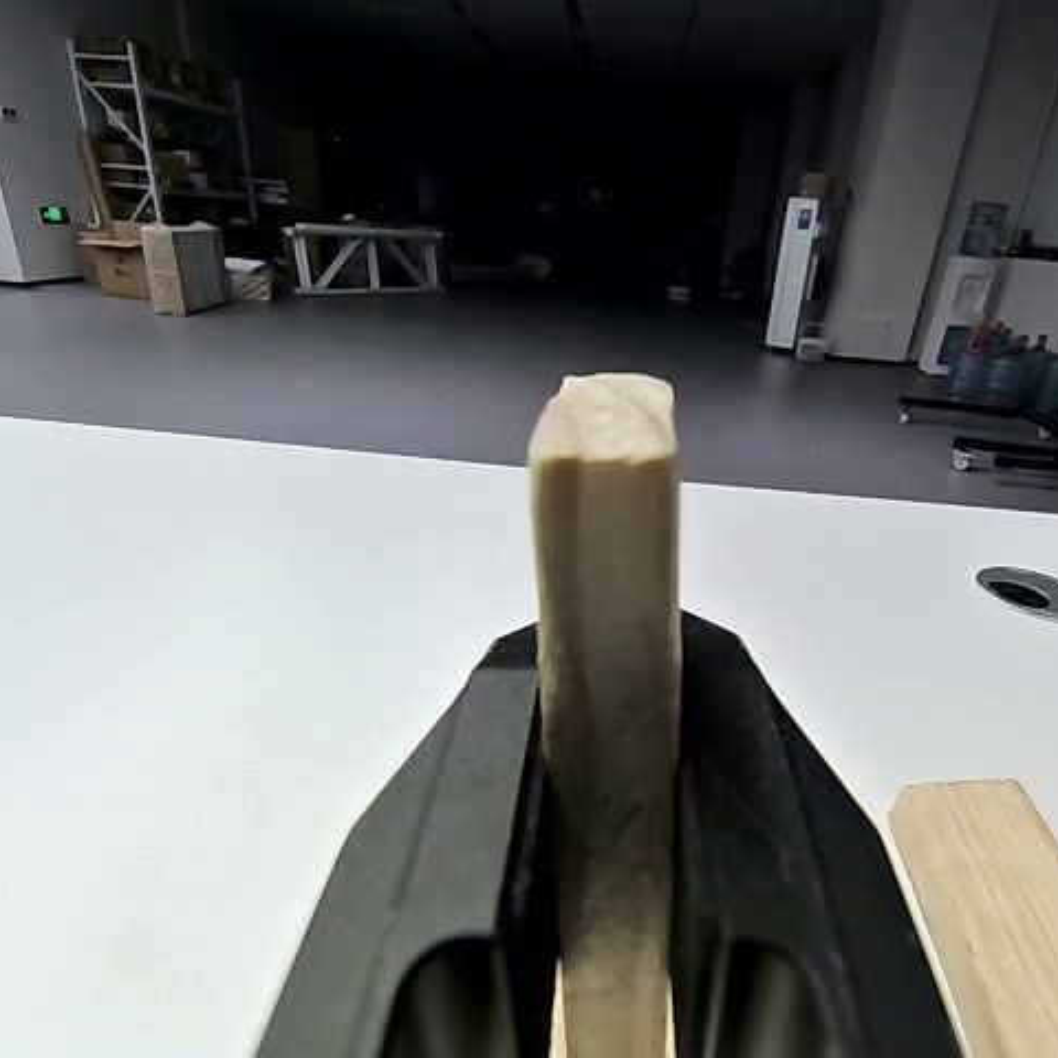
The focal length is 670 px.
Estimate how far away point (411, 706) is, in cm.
20.6
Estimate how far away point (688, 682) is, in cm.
7.3
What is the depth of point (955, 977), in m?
0.137
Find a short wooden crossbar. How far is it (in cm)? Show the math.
Position in the image: (607, 574)
Opposite edges: (542, 716), (681, 714)
Size in the image = √((681 - 542)² + (716 - 714)²) = 139 px
Physical size ≈ 1.3 cm
Depth = focal length × physical size / size in the image = 670 × 1.3 / 139 = 6.3 cm
